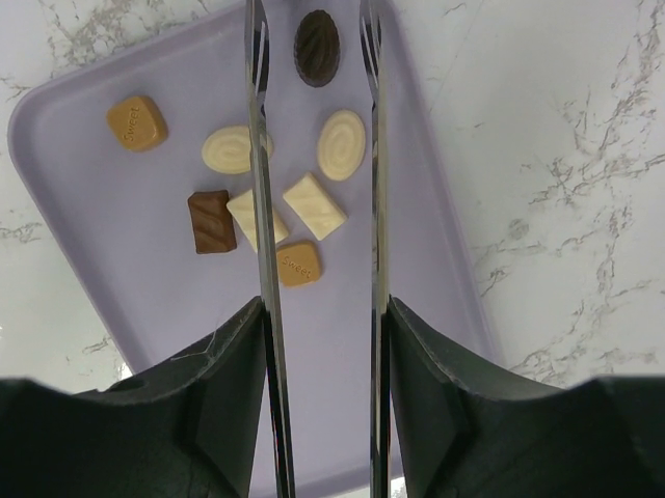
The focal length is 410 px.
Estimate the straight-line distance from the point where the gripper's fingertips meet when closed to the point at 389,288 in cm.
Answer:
10.8

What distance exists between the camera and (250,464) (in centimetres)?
11.6

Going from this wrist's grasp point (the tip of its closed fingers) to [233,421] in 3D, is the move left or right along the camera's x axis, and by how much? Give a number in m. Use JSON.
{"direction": "left", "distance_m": 0.020}

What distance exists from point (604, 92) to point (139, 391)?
267mm

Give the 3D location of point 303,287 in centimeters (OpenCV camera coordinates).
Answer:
(-1.6, 2.4, 25.2)

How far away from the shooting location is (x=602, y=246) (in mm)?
249

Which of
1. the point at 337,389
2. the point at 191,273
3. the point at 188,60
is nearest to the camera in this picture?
the point at 188,60

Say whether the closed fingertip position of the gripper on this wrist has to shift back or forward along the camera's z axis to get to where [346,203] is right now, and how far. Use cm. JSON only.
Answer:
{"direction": "forward", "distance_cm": 8.8}

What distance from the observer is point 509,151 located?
233 mm

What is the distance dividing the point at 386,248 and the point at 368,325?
0.052 metres

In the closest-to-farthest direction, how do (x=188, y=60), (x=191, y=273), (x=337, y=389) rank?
(x=188, y=60) < (x=191, y=273) < (x=337, y=389)

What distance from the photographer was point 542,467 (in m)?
0.045

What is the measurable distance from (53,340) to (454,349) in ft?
0.898

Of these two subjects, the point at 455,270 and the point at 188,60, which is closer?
the point at 188,60

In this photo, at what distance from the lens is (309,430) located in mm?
282

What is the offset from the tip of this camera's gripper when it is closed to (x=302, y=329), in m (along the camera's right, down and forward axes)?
(-0.016, 0.030, 0.111)

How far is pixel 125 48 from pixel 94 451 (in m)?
0.232

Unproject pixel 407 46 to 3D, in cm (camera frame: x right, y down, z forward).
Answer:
(4.1, -10.7, 21.2)

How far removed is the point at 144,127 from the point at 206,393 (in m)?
0.186

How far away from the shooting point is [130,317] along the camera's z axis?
0.258 meters

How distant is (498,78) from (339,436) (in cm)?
24.9

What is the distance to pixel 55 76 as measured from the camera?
8.69 inches

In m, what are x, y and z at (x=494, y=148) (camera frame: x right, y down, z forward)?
(0.094, -0.058, 0.232)

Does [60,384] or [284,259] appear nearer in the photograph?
[284,259]

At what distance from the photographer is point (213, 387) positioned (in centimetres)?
7.8

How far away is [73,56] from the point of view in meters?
0.218

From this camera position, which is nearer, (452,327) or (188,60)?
(188,60)
